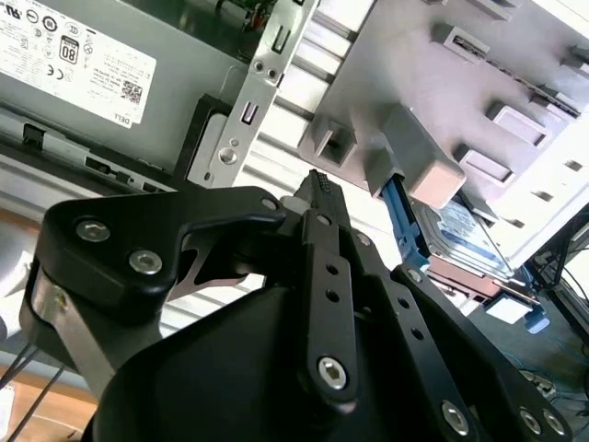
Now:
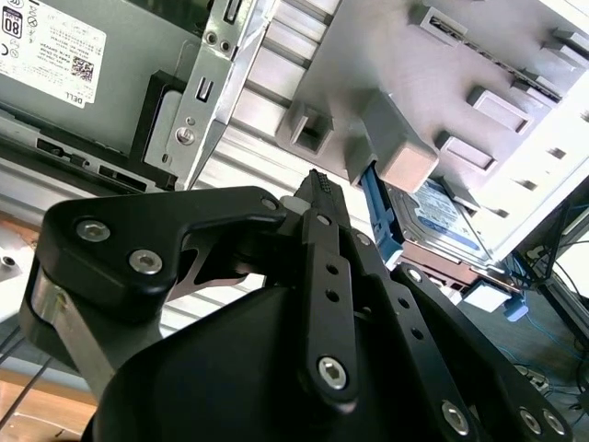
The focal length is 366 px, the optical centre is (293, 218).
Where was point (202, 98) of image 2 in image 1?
[247, 120]
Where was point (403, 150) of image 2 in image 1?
[432, 169]
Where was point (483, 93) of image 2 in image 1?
[503, 108]
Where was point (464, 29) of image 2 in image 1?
[486, 48]
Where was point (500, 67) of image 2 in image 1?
[520, 84]
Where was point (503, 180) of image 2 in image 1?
[520, 192]
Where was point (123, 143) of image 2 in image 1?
[168, 161]
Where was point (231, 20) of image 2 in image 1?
[279, 50]
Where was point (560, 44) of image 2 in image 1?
[580, 62]
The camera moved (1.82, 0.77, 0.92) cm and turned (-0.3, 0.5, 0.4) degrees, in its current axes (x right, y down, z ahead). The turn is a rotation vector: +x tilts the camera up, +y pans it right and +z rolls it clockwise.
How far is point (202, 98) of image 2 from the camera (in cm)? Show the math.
Match in image 1: (247, 120)
Lens distortion: small
Corrected for the turn = (247, 120) rotated by (0.3, -0.5, -0.4) degrees = (243, 118)
Parallax in x = 243 − 202 = 41 px
Pixels from centre = 243 − 293 = -50 px
Depth = (focal length × move right − pixels from centre × move ahead) ÷ parallax = (366 × 1.82 − (-50) × 0.92) ÷ 41 = (666.12 − (-46)) ÷ 41 = 712.12 ÷ 41 = 17.4 cm
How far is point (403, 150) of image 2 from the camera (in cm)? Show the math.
Match in image 1: (432, 169)
Lens distortion: small
Corrected for the turn = (432, 169) rotated by (0.3, -0.5, -0.4) degrees = (428, 166)
Parallax in x = 428 − 403 = 25 px
Pixels from centre = 428 − 293 = 135 px
Depth = (focal length × move right − pixels from centre × move ahead) ÷ parallax = (366 × 1.82 − 135 × 0.92) ÷ 25 = (666.12 − 124.2) ÷ 25 = 541.92 ÷ 25 = 21.7 cm
